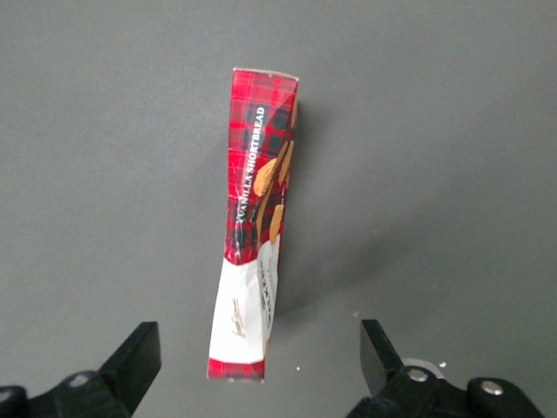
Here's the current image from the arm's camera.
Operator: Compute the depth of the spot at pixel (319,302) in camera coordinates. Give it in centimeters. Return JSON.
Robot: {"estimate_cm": 34}
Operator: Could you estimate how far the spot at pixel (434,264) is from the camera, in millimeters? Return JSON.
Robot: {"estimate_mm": 334}
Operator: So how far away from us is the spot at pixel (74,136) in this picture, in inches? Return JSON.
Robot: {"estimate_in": 13}
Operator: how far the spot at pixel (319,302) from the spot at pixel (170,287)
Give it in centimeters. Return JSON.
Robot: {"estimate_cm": 15}
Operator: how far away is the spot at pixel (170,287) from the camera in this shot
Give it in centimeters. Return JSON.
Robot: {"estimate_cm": 34}
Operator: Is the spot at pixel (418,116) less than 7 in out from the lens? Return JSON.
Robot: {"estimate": false}
